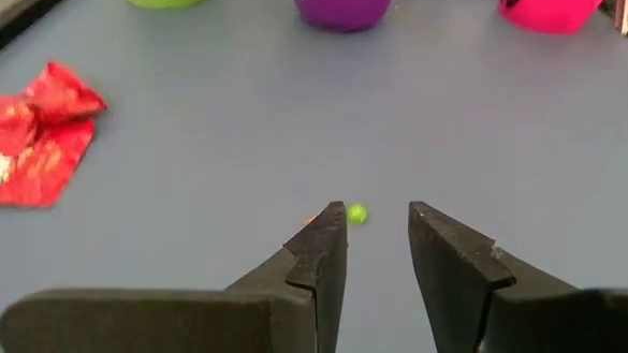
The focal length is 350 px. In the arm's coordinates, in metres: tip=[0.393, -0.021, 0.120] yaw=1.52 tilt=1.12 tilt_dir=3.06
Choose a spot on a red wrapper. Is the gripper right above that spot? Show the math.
Red wrapper: pixel (46, 121)
Spot straight below the gripper: (352, 345)
Error right in the image ≈ -0.246 m
Error up in the image ≈ 0.153 m
Image right, in the arm's axes = (cos(yaw), sin(yaw)) = (cos(1.52), sin(1.52)) = (0.051, 0.999)
Image up, in the arm's axes = (-sin(yaw), cos(yaw)) = (-0.999, 0.051)
Move = error right × image right + error up × image up = -0.246 × (0.051, 0.999) + 0.153 × (-0.999, 0.051) = (-0.165, -0.238) m
Goal = tip + move = (0.393, -0.021) + (-0.165, -0.238) = (0.228, -0.259) m
Distance to move = √((-0.165)² + (-0.238)²) = 0.290 m
Lined up (within 0.02 m)? 0.290 ≥ 0.02, so no
